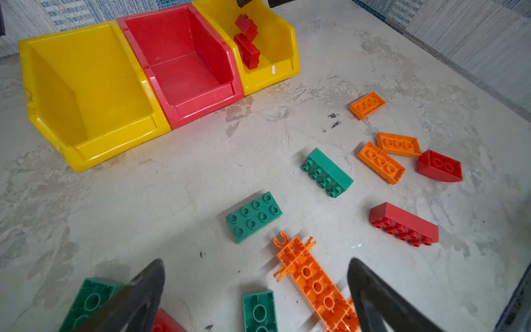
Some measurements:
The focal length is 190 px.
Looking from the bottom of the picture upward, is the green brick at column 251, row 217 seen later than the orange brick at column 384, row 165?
No
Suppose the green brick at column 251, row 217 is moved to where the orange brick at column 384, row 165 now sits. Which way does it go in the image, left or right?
Right
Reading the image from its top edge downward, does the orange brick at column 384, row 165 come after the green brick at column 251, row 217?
No
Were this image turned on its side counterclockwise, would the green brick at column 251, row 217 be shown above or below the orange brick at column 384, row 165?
Below
